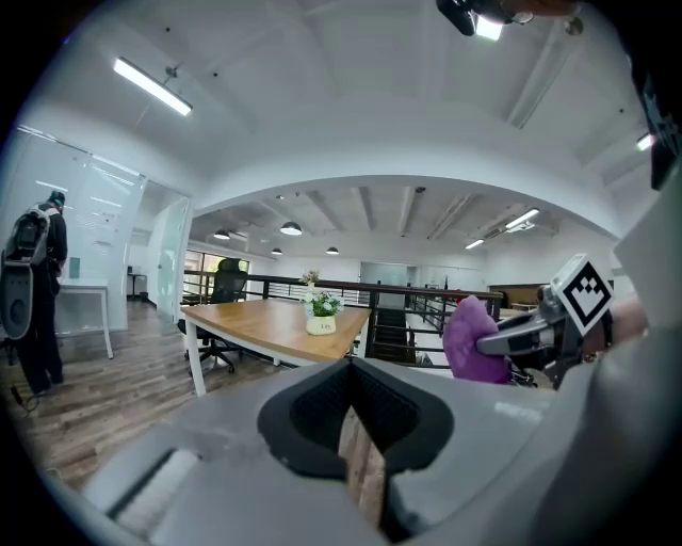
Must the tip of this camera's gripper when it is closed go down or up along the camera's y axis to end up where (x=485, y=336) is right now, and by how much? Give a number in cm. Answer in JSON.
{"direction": "down", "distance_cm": 3.4}

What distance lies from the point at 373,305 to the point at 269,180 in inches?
82.85

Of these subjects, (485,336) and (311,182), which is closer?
(485,336)

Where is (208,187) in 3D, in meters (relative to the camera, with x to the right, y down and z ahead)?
(-2.701, -1.774, 2.379)

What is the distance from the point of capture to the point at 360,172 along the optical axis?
1.562 meters

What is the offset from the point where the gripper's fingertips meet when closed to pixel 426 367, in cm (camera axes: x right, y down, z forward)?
(79.1, 83.2, 122.9)

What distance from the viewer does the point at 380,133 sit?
153.5 centimetres

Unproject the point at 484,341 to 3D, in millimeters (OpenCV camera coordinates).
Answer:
(196, 92, 174)

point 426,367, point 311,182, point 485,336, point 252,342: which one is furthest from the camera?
point 311,182

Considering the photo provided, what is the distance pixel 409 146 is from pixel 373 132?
492mm

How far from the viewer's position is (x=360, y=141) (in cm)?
159.4

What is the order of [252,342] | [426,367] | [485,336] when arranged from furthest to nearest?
[426,367] > [252,342] > [485,336]

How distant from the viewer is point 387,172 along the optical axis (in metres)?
1.489

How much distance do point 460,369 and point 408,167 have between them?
6.086 ft

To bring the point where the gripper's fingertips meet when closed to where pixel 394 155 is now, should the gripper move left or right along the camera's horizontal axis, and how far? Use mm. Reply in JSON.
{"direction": "right", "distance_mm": 547}

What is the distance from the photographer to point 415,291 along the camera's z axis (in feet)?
4.653

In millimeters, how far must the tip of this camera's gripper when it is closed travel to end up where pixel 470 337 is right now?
204

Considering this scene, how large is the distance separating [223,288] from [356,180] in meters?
1.952

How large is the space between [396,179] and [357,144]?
0.680m

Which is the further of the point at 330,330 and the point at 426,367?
the point at 426,367

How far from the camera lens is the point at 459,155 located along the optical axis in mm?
1300

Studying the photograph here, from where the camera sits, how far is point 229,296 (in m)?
1.569

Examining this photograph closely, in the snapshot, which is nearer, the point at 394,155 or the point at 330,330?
the point at 330,330

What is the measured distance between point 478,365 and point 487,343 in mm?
37

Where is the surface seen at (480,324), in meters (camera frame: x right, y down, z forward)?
(0.202, 0.072, 0.192)

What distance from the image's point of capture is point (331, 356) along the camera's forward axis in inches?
18.33

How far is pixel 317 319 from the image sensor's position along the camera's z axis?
651 millimetres
